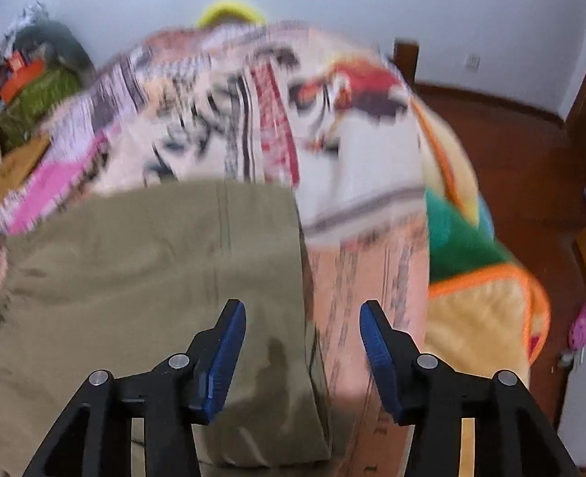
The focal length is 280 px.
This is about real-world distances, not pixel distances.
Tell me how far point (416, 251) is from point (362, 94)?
7.66 inches

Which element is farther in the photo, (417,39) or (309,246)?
(417,39)

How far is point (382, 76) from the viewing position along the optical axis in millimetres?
323

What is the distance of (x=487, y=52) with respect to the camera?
99.8 centimetres

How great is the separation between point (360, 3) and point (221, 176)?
4.168 feet

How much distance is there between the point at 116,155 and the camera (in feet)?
0.95

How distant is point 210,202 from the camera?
0.805 feet

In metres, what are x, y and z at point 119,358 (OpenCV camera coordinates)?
(-0.116, 0.079, 0.148)

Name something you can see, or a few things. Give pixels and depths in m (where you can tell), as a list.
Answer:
- pants (149, 274): 0.198 m
- wood floor (537, 156)

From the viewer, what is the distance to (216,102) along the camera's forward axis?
38.0cm

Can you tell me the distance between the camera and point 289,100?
336mm

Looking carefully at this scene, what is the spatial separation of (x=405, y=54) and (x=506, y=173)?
0.78 meters

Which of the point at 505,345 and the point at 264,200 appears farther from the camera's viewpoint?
the point at 264,200

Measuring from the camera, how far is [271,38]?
16.46 inches

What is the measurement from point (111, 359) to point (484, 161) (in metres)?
1.39

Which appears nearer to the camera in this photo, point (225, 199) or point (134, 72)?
point (225, 199)

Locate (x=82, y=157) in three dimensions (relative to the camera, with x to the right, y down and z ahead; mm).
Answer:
(-414, -159, 422)

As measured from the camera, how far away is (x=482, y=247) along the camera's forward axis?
0.651 feet
